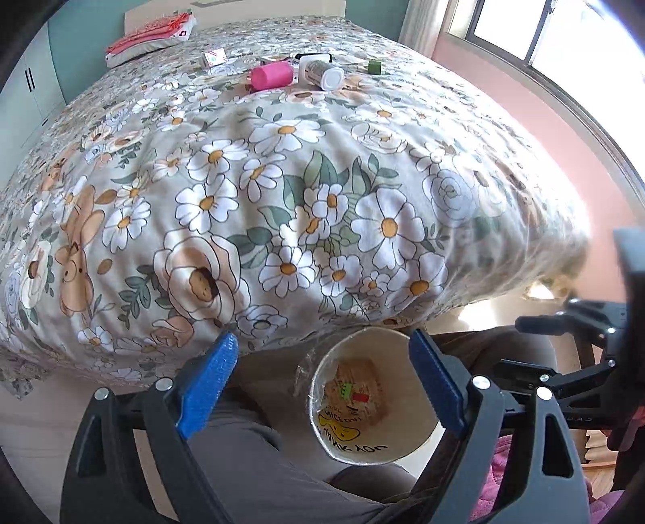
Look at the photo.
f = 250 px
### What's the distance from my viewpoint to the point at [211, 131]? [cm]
It's 26.0 centimetres away.

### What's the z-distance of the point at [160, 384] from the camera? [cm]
Roughly 6.7 centimetres.

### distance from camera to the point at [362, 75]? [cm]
That's 41.2 centimetres.

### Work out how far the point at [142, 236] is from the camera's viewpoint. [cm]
Close to 17.9 centimetres.

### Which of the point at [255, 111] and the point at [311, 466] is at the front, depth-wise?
The point at [255, 111], it seems.

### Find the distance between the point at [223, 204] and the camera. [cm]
I'd say 20.3 centimetres.

